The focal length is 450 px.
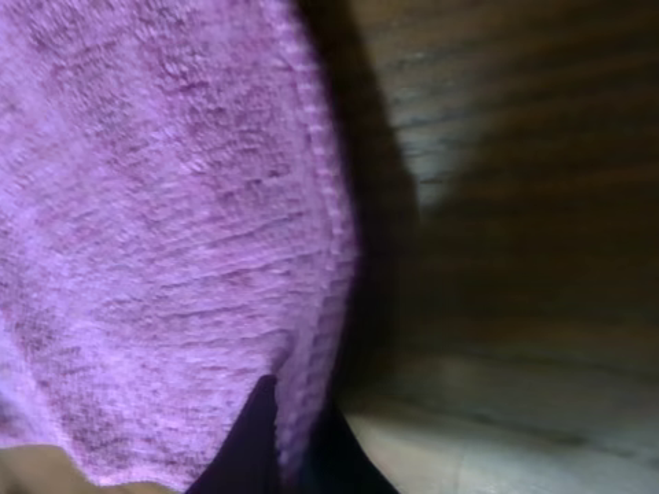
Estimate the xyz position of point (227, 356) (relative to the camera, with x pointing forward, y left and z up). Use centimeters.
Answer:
(10.1, 2.4, -2.5)

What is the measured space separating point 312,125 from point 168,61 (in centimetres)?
2.9

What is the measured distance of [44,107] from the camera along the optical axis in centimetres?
9.6

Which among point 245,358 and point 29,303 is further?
point 29,303

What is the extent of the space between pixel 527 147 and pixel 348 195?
0.026 metres

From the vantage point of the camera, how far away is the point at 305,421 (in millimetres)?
71

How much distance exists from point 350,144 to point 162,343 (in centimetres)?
7.7

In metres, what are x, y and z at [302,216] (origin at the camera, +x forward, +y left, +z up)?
(0.076, 0.005, 0.005)

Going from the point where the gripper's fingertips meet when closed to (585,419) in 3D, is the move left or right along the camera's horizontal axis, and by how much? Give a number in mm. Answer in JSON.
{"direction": "right", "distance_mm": 47}

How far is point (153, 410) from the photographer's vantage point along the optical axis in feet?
0.423

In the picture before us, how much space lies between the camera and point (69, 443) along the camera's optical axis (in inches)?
6.46

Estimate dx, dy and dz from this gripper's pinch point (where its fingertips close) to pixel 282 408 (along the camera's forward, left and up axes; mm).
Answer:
(-17, -2, 6)

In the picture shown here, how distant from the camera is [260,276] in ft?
0.285

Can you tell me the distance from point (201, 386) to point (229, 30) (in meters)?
0.084

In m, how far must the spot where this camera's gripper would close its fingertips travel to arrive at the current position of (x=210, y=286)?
0.030

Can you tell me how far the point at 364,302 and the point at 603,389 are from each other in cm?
3.6

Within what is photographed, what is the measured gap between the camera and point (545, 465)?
0.076 metres

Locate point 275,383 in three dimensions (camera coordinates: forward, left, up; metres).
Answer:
(0.087, 0.011, -0.027)

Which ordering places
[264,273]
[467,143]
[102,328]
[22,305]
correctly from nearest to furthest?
1. [467,143]
2. [264,273]
3. [102,328]
4. [22,305]

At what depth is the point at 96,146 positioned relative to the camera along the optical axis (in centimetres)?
9.3

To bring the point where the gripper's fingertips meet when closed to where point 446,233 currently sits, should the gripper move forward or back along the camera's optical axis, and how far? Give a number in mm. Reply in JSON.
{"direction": "back", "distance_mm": 27}

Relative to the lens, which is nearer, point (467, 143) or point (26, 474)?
point (467, 143)

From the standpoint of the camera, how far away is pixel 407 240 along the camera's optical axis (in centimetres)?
7.1

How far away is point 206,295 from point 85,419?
0.323 ft

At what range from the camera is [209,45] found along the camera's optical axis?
0.069 metres

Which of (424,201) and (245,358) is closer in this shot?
(424,201)

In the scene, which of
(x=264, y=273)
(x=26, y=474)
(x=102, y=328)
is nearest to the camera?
(x=264, y=273)
